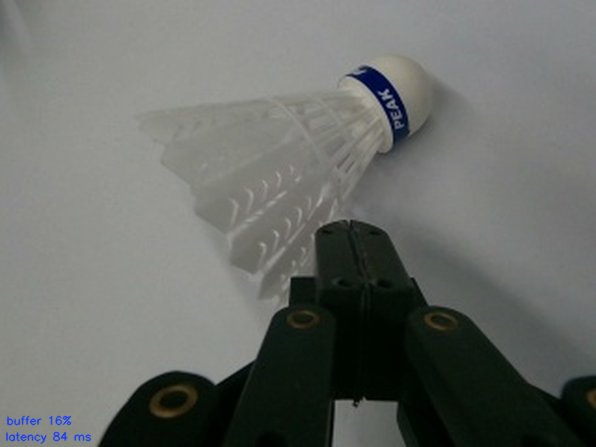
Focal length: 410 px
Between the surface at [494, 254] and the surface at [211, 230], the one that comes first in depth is the surface at [494, 254].
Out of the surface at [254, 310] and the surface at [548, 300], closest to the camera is the surface at [548, 300].
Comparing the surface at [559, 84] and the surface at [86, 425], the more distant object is the surface at [86, 425].
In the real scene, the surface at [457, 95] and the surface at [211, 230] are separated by 9.3 cm, point to point.
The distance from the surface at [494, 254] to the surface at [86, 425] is 15.1 cm.
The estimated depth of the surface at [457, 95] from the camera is 12.5 cm.
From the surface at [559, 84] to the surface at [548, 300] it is 6.2 cm.
